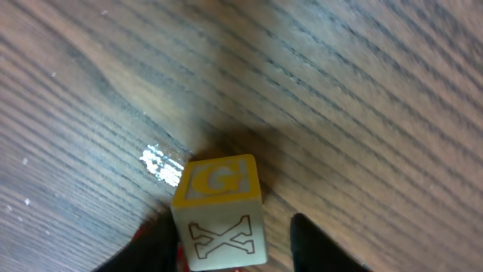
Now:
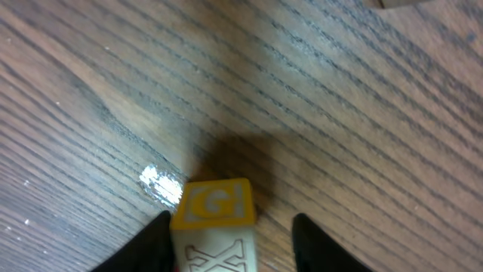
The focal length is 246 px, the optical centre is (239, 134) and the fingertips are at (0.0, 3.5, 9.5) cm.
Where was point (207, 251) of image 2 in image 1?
[212, 229]
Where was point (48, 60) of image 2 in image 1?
[40, 27]
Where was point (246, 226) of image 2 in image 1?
[252, 201]
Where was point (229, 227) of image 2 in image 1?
[234, 203]
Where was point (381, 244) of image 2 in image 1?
[393, 224]
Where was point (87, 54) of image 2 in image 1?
[82, 20]
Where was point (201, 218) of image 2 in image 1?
[204, 195]
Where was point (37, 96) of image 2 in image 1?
[30, 66]
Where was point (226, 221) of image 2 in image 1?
[230, 196]
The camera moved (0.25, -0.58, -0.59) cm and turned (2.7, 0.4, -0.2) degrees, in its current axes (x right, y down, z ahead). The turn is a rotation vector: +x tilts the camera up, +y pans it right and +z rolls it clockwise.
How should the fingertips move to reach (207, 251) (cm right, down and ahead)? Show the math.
Same point in image 1: (212, 229)
Lens distortion: small
Corrected for the turn = (212, 229) rotated by (-2.7, -0.4, 0.2) degrees = (209, 243)
Disparity in y = 243 − 251 = -8 px, too small to triangulate
Depth by eye ≈ 7.9 cm
Right of the camera = (x − centre x) × depth ÷ focal length = (207 − 239) × 7.9 ÷ 246 = -1.0 cm
Down from the camera = (y − centre y) × depth ÷ focal length = (251 − 134) × 7.9 ÷ 246 = 3.8 cm
From the fingertips = (right, down, depth) − fingertips = (-1.0, 3.8, 7.9) − (0.0, 3.5, 9.5) = (-1.0, 0.3, -1.6) cm
Between the fingers? yes
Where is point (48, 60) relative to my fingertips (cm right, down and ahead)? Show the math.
Same point in image 1: (40, 27)
Lens distortion: small
Corrected for the turn = (40, 27) rotated by (-2.7, -0.4, 0.2) degrees = (41, 39)
Disparity in y = 39 − 60 = -21 px
Pixels from centre = 39 − 134 = -95 px
Depth = (focal length × move down − pixels from centre × move ahead) ÷ disparity = (246 × (-0.58) − (-95) × (-0.59)) ÷ (-21) = (-142.68 − 56.05) ÷ (-21) = -198.73 ÷ (-21) = 9.5 cm
Right of the camera = (x − centre x) × depth ÷ focal length = (48 − 239) × 9.5 ÷ 246 = -7.4 cm
Down from the camera = (y − centre y) × depth ÷ focal length = (60 − 134) × 9.5 ÷ 246 = -2.9 cm
From the fingertips = (right, down, depth) − fingertips = (-7.4, -2.9, 9.5) − (0.0, 3.5, 9.5) = (-7.4, -6.4, 0.0) cm
Between the fingers? no
